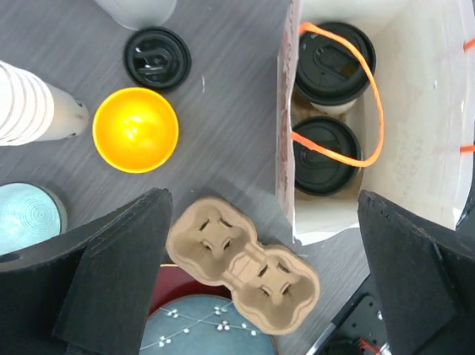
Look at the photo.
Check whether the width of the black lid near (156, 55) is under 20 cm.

Yep

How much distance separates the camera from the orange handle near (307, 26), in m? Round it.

0.23

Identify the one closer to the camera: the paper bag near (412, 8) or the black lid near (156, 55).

paper bag

